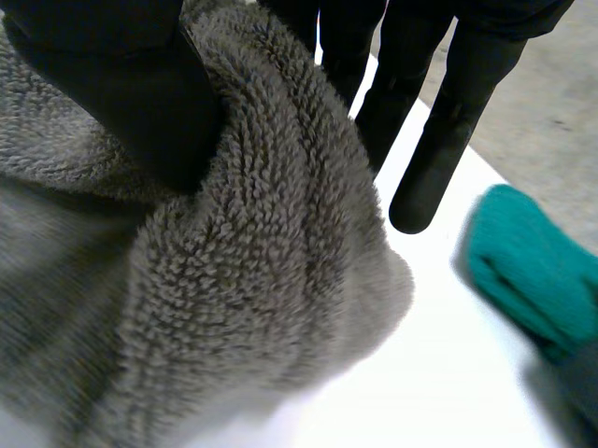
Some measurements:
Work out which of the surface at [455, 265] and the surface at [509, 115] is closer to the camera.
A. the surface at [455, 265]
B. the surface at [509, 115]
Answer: A
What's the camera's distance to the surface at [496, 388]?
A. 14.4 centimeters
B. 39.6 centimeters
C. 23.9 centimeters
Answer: C
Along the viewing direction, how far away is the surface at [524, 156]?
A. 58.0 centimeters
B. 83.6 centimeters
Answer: A
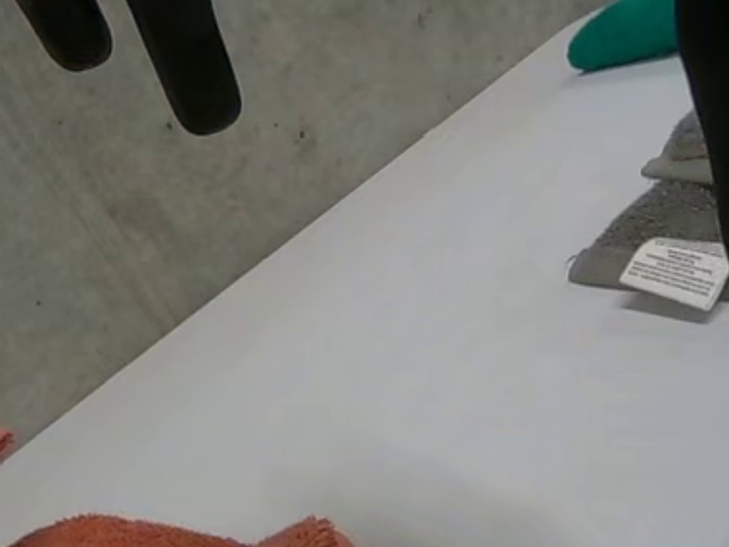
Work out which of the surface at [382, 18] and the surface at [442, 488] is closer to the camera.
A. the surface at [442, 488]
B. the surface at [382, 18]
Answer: A
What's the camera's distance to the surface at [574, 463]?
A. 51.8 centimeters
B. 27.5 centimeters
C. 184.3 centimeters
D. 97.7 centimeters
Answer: B
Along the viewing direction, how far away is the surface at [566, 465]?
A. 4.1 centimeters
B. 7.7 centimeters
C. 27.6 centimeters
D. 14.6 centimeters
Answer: C
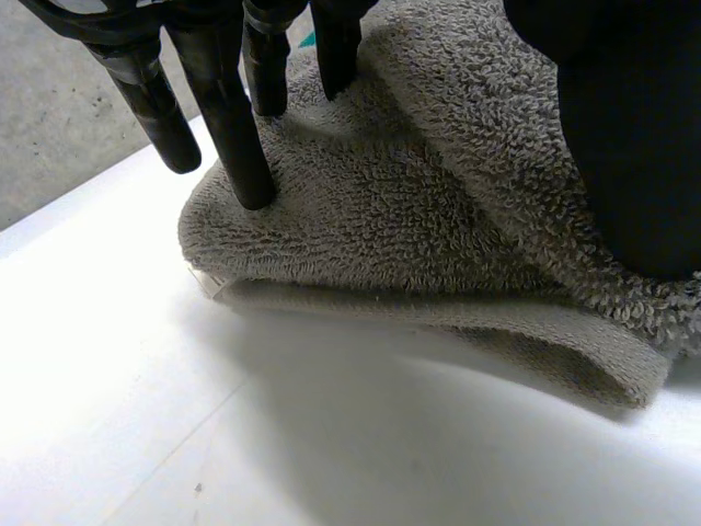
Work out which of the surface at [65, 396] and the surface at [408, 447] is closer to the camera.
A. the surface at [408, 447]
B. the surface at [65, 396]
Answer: A
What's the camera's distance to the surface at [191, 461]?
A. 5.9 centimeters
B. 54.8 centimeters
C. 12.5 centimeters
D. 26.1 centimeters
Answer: C
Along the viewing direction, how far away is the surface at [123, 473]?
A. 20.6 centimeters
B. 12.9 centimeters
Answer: B
